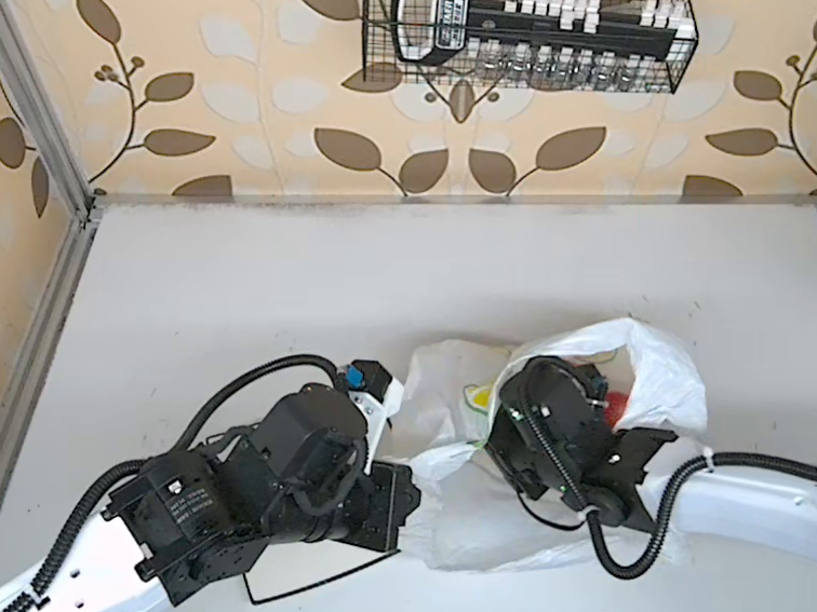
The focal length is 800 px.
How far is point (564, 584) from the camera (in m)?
0.75
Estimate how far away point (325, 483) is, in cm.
55.4
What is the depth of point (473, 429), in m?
0.77
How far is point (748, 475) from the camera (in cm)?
56.4
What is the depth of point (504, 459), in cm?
80.4
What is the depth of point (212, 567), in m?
0.49
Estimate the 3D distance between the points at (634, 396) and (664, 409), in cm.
2.9
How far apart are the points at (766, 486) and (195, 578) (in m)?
0.39
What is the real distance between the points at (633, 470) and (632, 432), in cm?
5.9
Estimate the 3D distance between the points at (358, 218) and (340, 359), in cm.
56.7
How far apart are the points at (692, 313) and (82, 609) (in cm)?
87.6
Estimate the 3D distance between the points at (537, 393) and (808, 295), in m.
0.62
